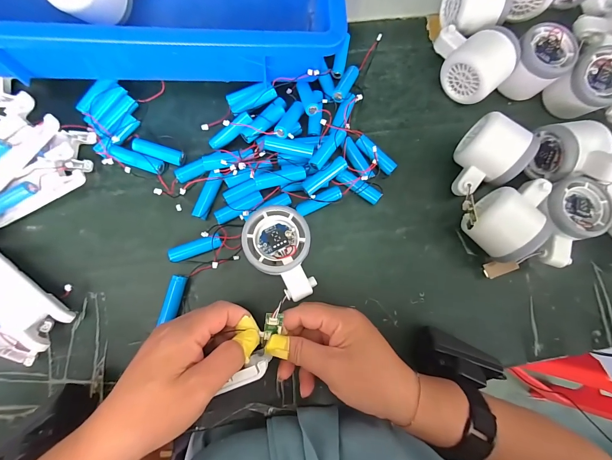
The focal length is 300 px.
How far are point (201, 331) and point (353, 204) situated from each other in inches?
7.55

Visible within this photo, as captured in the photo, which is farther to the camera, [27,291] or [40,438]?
[27,291]

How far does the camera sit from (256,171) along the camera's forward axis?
11.71 inches

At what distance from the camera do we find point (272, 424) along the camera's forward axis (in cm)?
26.2

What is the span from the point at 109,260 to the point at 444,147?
0.369m

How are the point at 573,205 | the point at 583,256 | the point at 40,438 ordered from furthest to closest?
1. the point at 583,256
2. the point at 573,205
3. the point at 40,438

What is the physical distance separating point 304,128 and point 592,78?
0.302 metres

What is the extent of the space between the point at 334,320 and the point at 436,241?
0.493ft

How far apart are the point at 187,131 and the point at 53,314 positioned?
0.687 feet

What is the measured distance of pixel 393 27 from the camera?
0.355m

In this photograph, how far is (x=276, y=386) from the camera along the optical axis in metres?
0.283

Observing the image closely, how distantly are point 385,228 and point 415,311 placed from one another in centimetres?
9.0

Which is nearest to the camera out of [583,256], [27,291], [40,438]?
[40,438]

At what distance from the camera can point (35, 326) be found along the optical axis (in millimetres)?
260

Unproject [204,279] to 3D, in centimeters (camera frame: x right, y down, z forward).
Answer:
(-10.1, 4.9, 29.5)

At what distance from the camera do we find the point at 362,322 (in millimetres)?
245

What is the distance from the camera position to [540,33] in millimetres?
309

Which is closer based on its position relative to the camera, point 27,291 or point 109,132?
point 27,291

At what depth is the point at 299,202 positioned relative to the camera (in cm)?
30.5

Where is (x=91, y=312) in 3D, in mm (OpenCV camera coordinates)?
(-203, 78, 280)

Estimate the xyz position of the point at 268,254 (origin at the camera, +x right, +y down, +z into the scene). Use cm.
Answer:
(-3.3, 2.1, 25.4)

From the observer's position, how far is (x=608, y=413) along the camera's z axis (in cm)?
82.9
